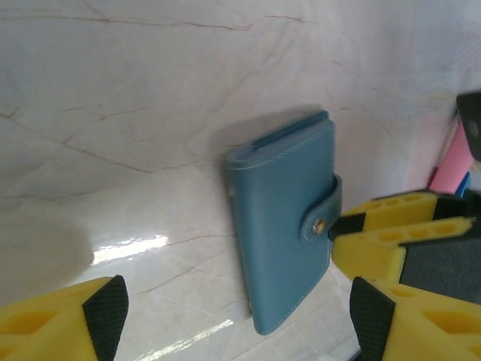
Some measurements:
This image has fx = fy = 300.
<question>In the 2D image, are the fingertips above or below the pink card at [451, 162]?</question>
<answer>below</answer>
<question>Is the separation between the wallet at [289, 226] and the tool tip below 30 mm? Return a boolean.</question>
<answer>false</answer>
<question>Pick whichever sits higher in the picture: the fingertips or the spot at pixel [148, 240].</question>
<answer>the spot at pixel [148, 240]</answer>
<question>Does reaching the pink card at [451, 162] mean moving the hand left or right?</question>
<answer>right</answer>
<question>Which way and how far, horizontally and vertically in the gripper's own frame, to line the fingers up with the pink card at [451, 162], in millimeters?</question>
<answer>253 mm to the right, 58 mm down</answer>
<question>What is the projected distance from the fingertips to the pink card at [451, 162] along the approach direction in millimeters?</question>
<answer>about 251 mm</answer>
